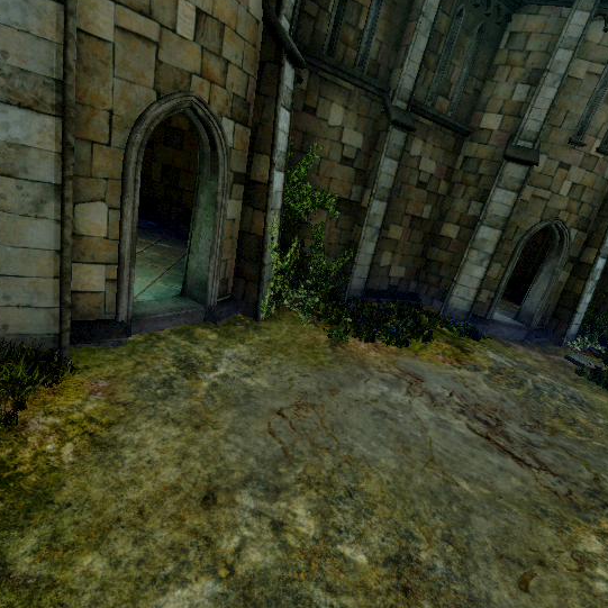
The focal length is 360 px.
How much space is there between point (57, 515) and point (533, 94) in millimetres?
14145

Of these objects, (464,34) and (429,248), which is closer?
(464,34)

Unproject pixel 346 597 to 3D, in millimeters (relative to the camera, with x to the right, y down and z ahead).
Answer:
(371, 2542, 3057)

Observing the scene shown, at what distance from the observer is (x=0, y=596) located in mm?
2564

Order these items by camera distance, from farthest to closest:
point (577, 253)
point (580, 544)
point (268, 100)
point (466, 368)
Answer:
point (577, 253) > point (466, 368) > point (268, 100) > point (580, 544)

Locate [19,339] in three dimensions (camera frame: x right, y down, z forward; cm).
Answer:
(-381, 49, 485)

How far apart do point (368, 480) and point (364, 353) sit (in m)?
3.63

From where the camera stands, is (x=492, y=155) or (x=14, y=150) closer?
(x=14, y=150)

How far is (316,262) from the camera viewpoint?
10.3 metres

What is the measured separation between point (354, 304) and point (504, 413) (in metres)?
4.79

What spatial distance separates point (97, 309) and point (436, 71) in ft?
35.5

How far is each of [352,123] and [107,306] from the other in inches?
302

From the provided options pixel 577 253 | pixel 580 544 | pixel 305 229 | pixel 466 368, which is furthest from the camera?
pixel 577 253

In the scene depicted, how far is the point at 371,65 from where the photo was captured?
31.1ft

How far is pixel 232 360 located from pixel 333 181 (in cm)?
604

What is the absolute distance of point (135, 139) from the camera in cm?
539

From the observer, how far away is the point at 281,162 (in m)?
7.70

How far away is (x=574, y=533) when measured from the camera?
4.29 m

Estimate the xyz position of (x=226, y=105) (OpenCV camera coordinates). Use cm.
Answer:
(-137, -351, 644)

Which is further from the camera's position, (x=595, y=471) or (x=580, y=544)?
(x=595, y=471)

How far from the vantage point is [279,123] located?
7.06m

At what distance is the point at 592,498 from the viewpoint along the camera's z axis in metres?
4.96

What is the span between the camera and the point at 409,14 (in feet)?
30.7
